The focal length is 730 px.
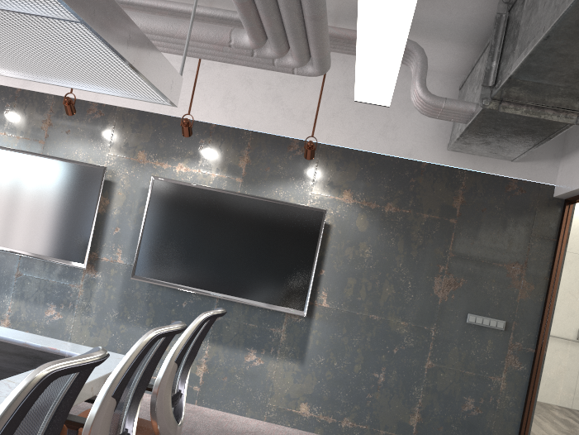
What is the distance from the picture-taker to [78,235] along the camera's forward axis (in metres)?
6.61

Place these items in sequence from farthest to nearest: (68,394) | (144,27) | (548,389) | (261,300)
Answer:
(261,300) → (548,389) → (144,27) → (68,394)

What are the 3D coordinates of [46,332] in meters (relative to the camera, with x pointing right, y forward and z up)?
(-2.27, 6.71, -1.07)

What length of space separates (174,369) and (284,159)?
342 cm

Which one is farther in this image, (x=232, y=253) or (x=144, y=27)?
(x=232, y=253)

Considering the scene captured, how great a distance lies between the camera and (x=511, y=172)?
6473 mm

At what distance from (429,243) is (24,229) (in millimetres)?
3679

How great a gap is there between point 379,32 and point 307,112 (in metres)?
3.67

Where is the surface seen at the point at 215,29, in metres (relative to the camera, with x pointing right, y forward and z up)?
(-0.50, 4.92, 1.26)

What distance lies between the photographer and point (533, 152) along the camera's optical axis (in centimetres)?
647

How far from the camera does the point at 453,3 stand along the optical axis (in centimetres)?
497

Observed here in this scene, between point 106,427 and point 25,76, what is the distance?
3.02m

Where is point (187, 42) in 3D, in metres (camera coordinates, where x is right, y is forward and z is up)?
(-0.66, 4.73, 1.13)

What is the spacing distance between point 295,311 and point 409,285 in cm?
102

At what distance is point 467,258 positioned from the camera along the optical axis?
6.45 meters

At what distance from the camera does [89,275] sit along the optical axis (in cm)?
671

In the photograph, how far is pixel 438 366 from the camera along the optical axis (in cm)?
641

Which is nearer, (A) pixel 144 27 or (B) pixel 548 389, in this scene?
(A) pixel 144 27

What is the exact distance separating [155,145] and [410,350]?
9.64 ft

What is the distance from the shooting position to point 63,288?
672cm

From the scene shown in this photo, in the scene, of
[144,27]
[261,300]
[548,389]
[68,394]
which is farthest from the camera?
[261,300]

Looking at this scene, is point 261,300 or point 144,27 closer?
point 144,27

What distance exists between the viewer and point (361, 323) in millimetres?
6484
